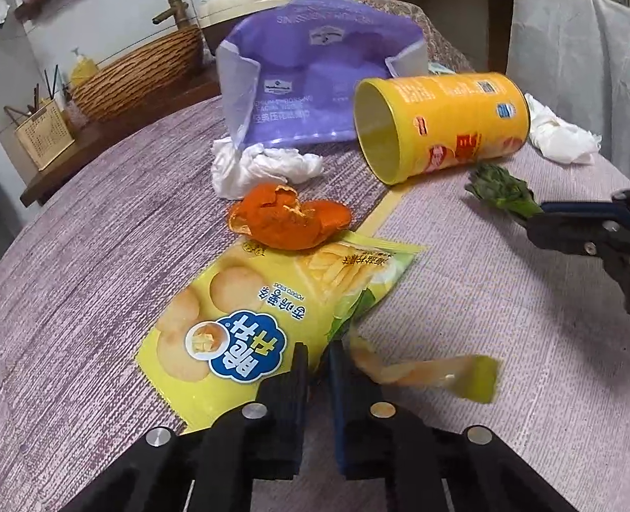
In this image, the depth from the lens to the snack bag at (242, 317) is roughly 0.14 meters.
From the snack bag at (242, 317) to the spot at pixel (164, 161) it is 0.24 meters.
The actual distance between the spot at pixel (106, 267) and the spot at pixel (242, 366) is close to 0.15 meters.
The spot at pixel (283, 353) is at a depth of 0.13 meters.
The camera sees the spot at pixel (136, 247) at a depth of 0.21 meters.
